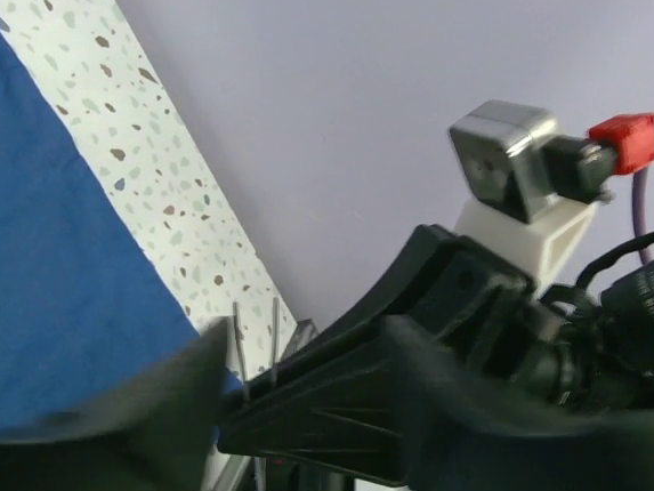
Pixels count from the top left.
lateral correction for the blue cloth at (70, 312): Left
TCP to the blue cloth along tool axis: 14.2 cm
